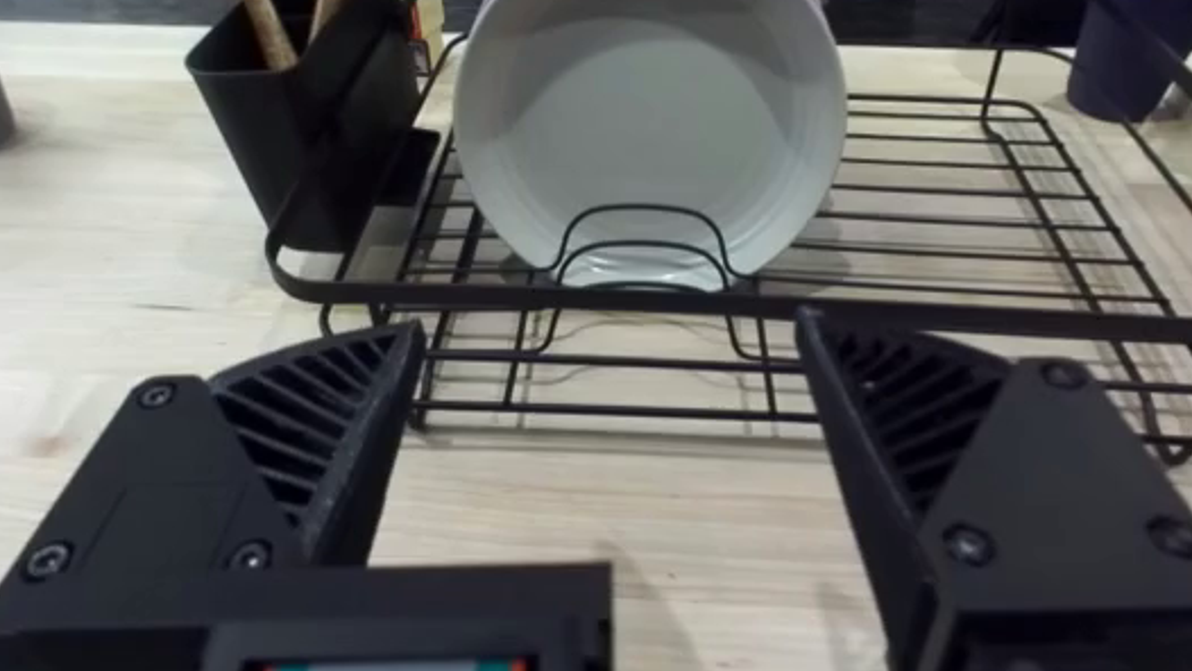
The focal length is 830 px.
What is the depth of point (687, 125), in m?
0.39
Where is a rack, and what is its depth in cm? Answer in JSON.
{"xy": [980, 239], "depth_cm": 45.7}
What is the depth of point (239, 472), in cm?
12.4
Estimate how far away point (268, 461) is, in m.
0.13
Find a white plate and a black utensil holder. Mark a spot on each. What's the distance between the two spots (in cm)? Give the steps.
White plate: pixel (651, 94), depth ≈ 38.3 cm
Black utensil holder: pixel (313, 119), depth ≈ 35.5 cm
Offset across the image ≈ 14.7 cm
Depth offset = 38.3 - 35.5 = 2.8 cm
Straight-line distance = √(offset across the image² + depth offset²) = √(14.7² + 2.8²) = 15.0 cm
